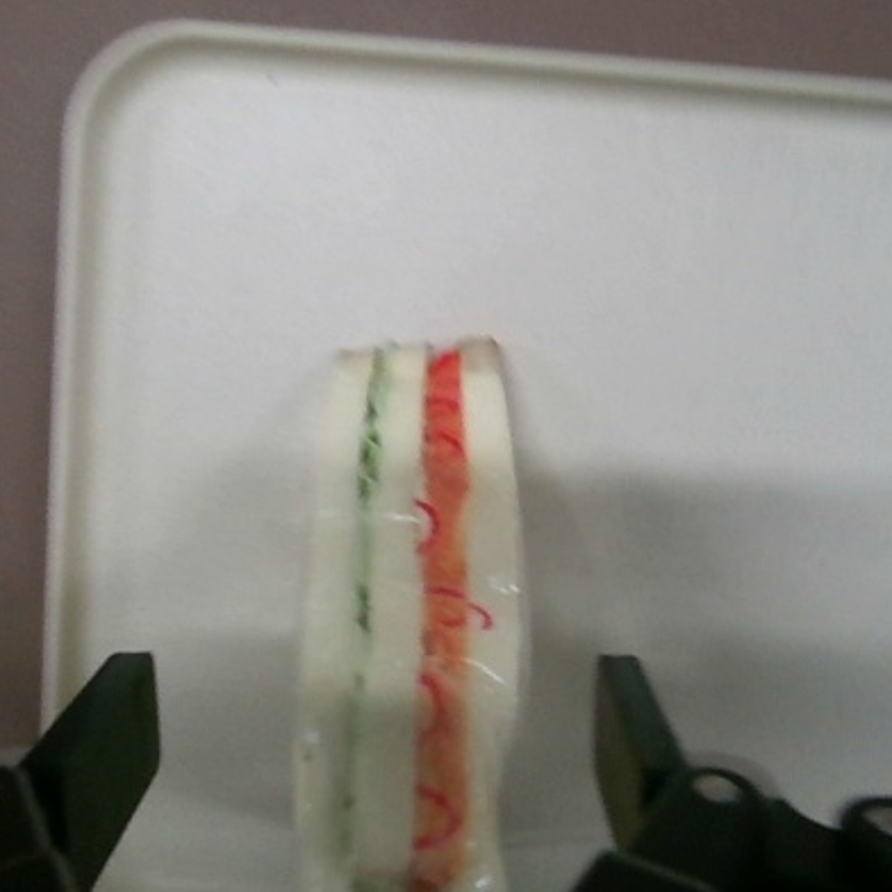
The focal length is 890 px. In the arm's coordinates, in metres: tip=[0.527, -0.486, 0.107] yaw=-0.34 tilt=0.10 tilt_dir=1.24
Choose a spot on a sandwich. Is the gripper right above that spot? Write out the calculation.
Sandwich: at (408, 636)
Where the gripper would land: (389, 636)
Offset right in the image ≈ 0.003 m
Offset up in the image ≈ 0.000 m
Image right, in the arm's axes = (cos(yaw), sin(yaw)) = (cos(-0.34), sin(-0.34)) = (0.943, -0.333)
Image up, in the arm's axes = (-sin(yaw), cos(yaw)) = (0.333, 0.943)
Move = offset right · image right + offset up · image up = 0.003 · (0.943, -0.333) + 0.000 · (0.333, 0.943) = (0.003, -0.001) m
Goal = tip + move = (0.527, -0.486) + (0.003, -0.001) = (0.530, -0.487) m
Distance to move = √(0.003² + (-0.001)²) = 0.003 m
Lined up (within 0.02 m)? 0.003 < 0.02, so yes
